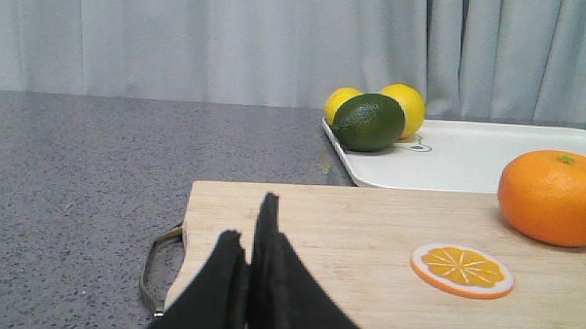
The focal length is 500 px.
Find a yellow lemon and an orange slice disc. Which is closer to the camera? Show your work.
Yellow lemon: at (411, 101), depth ~ 60.2 cm
Orange slice disc: at (461, 270), depth ~ 30.0 cm
Depths: 30.0 < 60.2
Closer to the camera: orange slice disc
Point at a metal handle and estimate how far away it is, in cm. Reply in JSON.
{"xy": [155, 304], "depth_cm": 27.4}
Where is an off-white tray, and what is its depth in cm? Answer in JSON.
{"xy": [449, 155], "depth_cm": 57.8}
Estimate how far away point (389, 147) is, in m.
0.595
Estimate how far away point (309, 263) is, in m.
0.303
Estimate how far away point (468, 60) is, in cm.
77.4
